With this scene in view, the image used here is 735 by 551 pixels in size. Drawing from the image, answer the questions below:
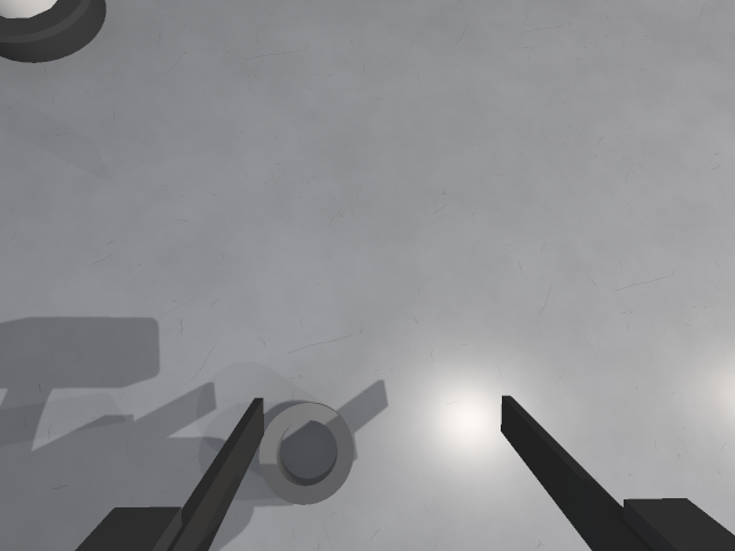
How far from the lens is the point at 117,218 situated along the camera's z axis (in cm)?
26.0

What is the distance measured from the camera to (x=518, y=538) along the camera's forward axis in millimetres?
226

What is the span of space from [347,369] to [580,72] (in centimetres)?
29.5

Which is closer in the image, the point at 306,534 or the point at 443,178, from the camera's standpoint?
the point at 306,534

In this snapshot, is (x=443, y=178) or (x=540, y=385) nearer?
(x=540, y=385)

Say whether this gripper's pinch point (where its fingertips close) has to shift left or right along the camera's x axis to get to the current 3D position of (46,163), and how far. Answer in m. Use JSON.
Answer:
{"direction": "left", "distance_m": 0.217}

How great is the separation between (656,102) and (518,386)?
0.839 feet

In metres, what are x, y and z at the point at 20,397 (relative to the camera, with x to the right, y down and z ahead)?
(-0.194, 0.068, 0.226)

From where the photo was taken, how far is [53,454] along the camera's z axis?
220mm

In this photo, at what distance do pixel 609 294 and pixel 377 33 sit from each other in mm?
259

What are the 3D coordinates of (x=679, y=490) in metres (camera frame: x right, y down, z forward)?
(0.185, 0.127, 0.240)

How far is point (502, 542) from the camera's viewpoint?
225 mm

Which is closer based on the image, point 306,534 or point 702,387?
point 306,534

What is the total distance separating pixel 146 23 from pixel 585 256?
36.2 centimetres

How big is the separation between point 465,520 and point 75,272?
273 mm

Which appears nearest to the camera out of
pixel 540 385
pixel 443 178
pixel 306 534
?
pixel 306 534

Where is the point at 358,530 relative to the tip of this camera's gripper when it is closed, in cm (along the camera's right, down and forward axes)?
(-1.1, 8.8, 6.9)

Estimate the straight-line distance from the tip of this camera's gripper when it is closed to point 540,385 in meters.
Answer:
0.142

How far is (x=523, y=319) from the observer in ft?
0.858

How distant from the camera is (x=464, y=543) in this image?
223 millimetres

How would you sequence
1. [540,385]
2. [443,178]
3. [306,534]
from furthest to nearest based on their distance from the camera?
[443,178] → [540,385] → [306,534]

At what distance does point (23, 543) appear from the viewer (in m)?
0.207

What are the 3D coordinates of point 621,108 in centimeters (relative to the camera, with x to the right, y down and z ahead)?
(19.9, -13.0, 31.6)

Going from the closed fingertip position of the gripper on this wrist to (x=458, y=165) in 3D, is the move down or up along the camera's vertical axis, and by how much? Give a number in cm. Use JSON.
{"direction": "up", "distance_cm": 13.1}

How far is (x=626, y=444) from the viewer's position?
0.245 meters

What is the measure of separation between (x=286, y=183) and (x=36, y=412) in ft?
0.644

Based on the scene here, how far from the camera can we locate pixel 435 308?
0.851 feet
